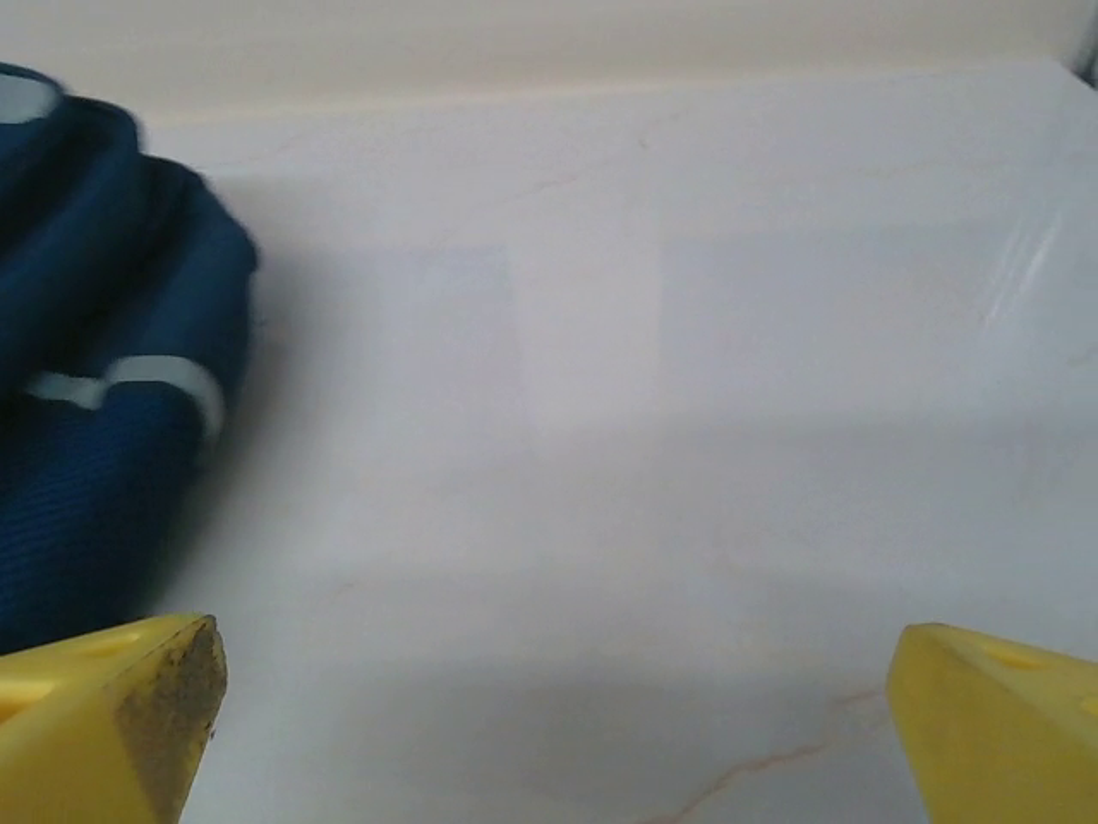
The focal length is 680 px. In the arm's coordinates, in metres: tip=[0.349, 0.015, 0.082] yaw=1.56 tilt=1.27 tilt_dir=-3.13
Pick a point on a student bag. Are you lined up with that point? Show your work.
Student bag: pixel (86, 466)
Where the gripper would land if it went straight down: (581, 804)
Offset right in the picture ≈ -0.118 m
Offset up in the picture ≈ 0.065 m
Picture right, in the arm's axes = (cos(yaw), sin(yaw)) = (cos(1.56), sin(1.56)) = (0.011, 1.000)
Picture up, in the arm's axes = (-sin(yaw), cos(yaw)) = (-1.000, 0.011)
Move = offset right · picture right + offset up · picture up = -0.118 · (0.011, 1.000) + 0.065 · (-1.000, 0.011) = (-0.066, -0.117) m
New position = tip + move = (0.349, 0.015) + (-0.066, -0.117) = (0.283, -0.102) m
Length of the move = √((-0.066)² + (-0.117)²) = 0.134 m
Lined up (within 0.02 m)? 0.134 ≥ 0.02, so no
